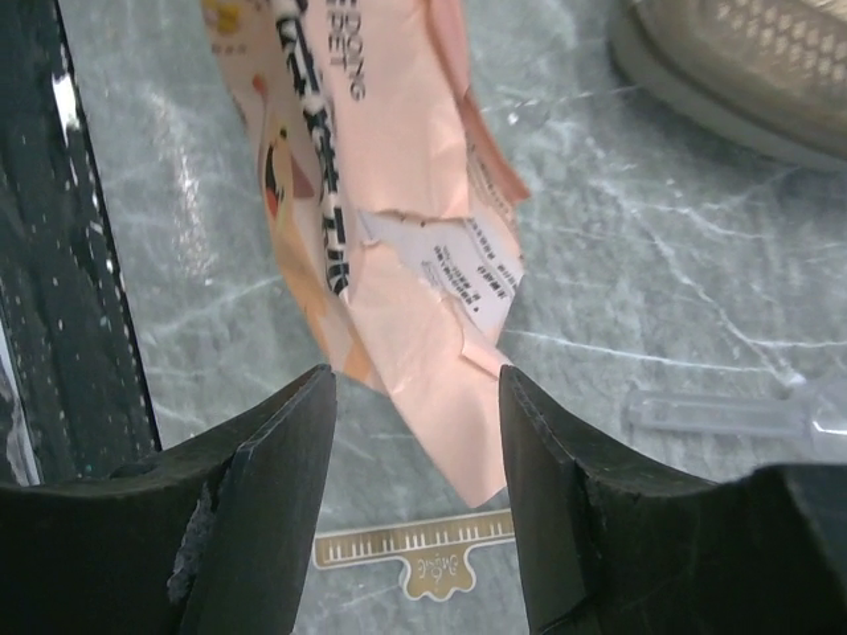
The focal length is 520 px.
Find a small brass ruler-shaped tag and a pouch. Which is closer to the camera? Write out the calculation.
Small brass ruler-shaped tag: pixel (424, 548), depth ~ 33.1 cm
Pouch: pixel (396, 199), depth ~ 22.1 cm
Comparison: 22.1 < 33.1
Closer: pouch
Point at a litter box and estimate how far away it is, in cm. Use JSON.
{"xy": [741, 81], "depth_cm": 29.5}
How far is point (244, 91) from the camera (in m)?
0.223
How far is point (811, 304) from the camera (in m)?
0.387
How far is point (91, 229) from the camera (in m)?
0.296
